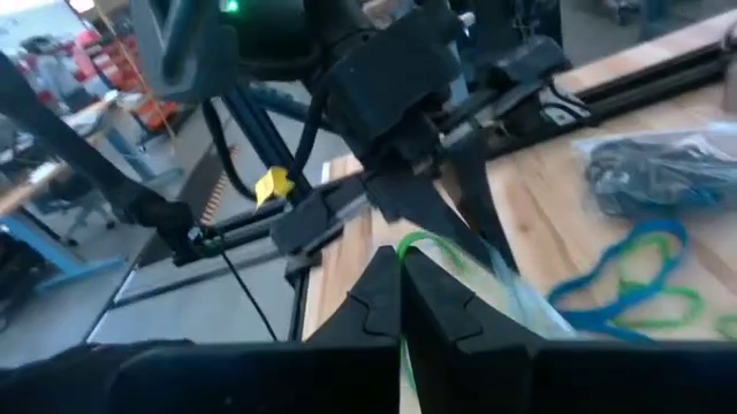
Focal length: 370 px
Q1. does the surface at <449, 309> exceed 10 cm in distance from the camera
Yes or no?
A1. no

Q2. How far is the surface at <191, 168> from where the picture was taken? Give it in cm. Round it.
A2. 326 cm

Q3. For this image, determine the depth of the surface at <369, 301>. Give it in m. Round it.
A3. 0.07 m

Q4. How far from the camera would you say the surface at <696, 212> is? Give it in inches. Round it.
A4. 14 in

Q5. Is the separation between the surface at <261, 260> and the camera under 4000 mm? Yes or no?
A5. yes

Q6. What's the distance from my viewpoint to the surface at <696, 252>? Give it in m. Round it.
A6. 0.34 m

